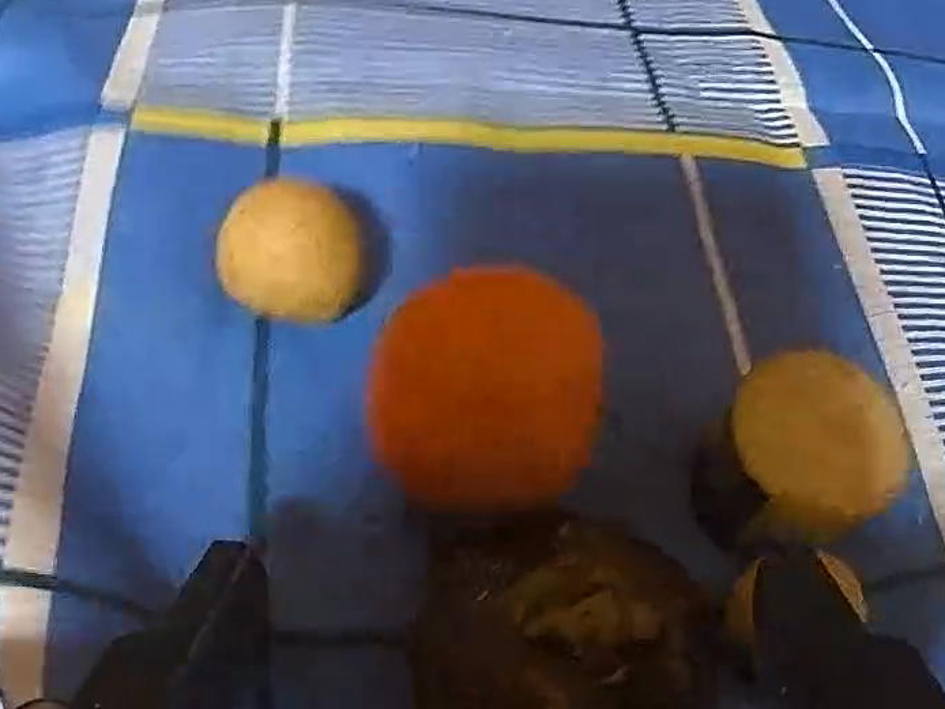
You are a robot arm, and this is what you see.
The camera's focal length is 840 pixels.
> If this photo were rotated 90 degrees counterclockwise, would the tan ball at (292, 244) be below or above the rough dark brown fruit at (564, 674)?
Below
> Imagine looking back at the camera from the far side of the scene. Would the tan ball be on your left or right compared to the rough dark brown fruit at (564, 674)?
Right
